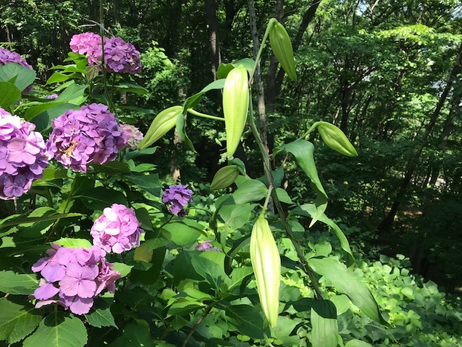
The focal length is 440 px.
Prompt: For this image, determine the depth of the green stem at (279,204).
Response: Around 0.583 metres.

Prompt: From where this photo was taken, how far away is the spot at (259,237)?
Response: Around 0.502 metres.

Prompt: Roughly how much farther back than the elongated flower bud at (266,268) is the serrated green leaf at (210,267)?
Response: Around 0.360 metres.

Prompt: Who's farther from the camera here, the spot at (338,273) or the spot at (125,62)?
Response: The spot at (125,62).

Prompt: distance camera the spot at (126,77)
Response: Around 1.062 metres.

